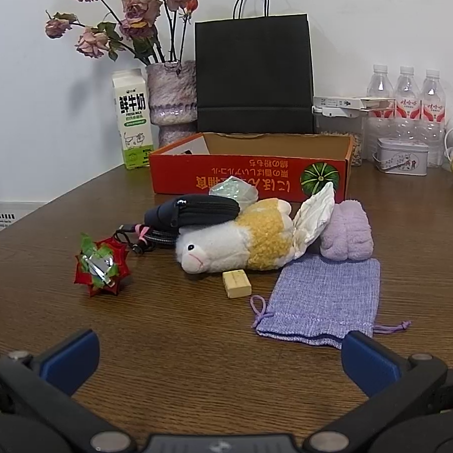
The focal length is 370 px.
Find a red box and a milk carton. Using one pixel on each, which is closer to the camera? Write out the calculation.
Red box: at (285, 167), depth ≈ 53.8 cm
Milk carton: at (130, 84), depth ≈ 77.0 cm
Depths: 53.8 < 77.0
Closer to the camera: red box
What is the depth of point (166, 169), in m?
0.612
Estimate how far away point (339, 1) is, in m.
0.685
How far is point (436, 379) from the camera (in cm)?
7.2
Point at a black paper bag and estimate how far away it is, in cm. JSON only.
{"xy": [252, 63], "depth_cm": 71.3}
